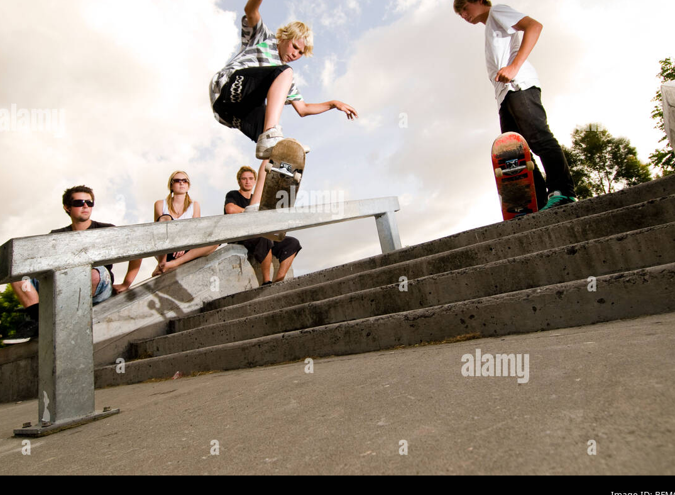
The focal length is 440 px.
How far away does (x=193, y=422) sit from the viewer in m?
1.59

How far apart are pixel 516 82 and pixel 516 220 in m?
1.46

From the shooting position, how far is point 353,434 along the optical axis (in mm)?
1160

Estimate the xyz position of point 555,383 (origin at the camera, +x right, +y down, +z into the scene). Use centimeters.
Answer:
(62, 39, 130)

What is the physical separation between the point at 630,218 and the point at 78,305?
3199 millimetres

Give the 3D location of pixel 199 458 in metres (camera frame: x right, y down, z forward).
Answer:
(-0.37, 0.56, 1.17)

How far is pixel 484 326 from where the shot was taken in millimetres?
2327

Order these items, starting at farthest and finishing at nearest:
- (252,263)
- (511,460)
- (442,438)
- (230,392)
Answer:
(252,263), (230,392), (442,438), (511,460)

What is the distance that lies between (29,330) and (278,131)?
10.4 feet

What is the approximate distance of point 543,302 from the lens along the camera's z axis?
223 cm

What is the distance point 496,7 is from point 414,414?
14.6 ft

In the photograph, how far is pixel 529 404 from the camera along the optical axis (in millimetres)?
1166

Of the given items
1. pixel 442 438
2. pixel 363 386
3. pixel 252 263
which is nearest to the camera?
pixel 442 438

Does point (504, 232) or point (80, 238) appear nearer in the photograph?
point (80, 238)

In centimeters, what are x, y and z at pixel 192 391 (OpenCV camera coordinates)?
(-80, 79, 239)

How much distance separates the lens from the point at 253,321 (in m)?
3.54

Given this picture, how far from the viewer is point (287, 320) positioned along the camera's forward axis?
3.36m

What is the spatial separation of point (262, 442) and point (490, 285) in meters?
1.92

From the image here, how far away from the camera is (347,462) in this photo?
98cm

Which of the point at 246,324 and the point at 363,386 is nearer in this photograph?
the point at 363,386

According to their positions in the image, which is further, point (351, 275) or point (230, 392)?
point (351, 275)

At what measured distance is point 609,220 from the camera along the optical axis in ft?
9.58

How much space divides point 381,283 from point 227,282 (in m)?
2.90
